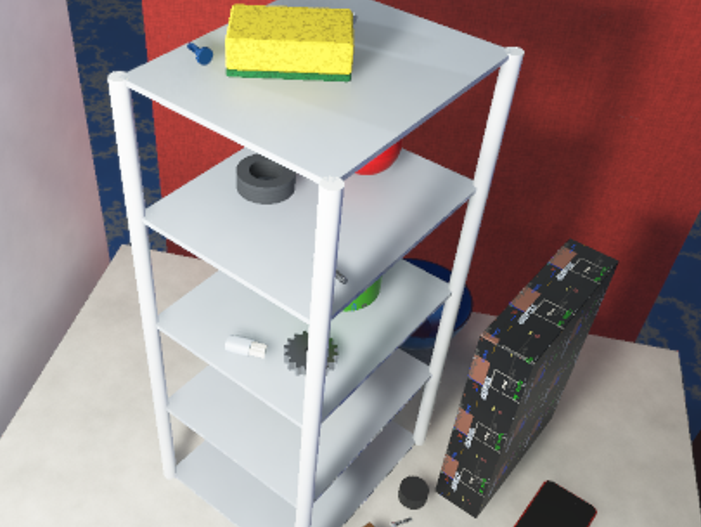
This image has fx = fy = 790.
- Which is closer to where the photo was taken from, the box near (521, 373) or the cap near (412, 493)?
- The box
- which one is more distant the spot at pixel (388, 377) or the spot at pixel (443, 85)
- The spot at pixel (388, 377)
- Depth of the spot at pixel (172, 167) from the viewer? [cm]
- ~143.8 centimetres
- What distance is the spot at pixel (45, 309) from the camera at? [cm]
- ~113.6 centimetres
- Need depth of the spot at pixel (310, 274) from the camera. [cm]
- ~66.5 centimetres
- Compare the depth of the spot at pixel (227, 463) and the spot at pixel (224, 214); which is closer to the camera?
- The spot at pixel (224, 214)
- Checking: how far is the spot at pixel (224, 214) from the box near (521, 373)? [cm]
- ~33.5 centimetres
